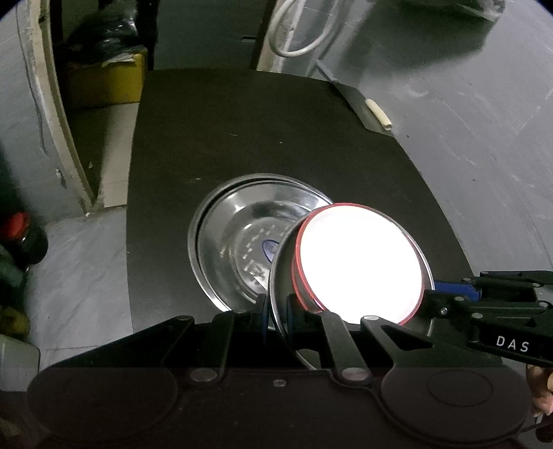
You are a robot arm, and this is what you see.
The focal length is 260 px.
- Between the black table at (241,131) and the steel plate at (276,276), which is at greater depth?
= black table
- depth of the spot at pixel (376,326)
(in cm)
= 8.8
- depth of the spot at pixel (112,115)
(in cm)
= 127.1
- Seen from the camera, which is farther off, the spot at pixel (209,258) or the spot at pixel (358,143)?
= spot at pixel (358,143)
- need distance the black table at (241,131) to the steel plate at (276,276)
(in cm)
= 27.5
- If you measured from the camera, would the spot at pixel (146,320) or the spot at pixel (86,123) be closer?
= spot at pixel (146,320)
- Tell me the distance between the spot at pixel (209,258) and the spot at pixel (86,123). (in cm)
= 169.0
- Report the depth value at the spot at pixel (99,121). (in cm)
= 121.9
